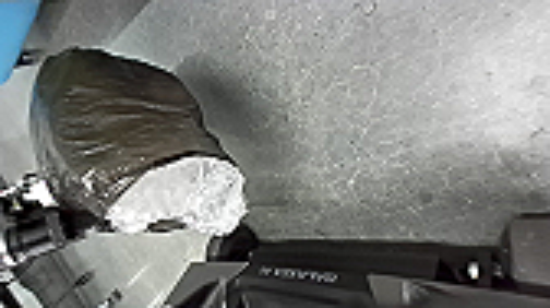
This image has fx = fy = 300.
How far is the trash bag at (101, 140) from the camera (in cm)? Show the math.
Physical span ~ 24.3 cm
Edges: (34, 140), (214, 140)
Apparent span = 214 - 34 = 180 px
Distance from the camera = focal length * physical span / apparent span = 300 * 24.3 / 180 = 40.5 cm
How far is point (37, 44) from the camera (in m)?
0.99
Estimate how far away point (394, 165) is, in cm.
47.7
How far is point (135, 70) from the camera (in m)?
0.45
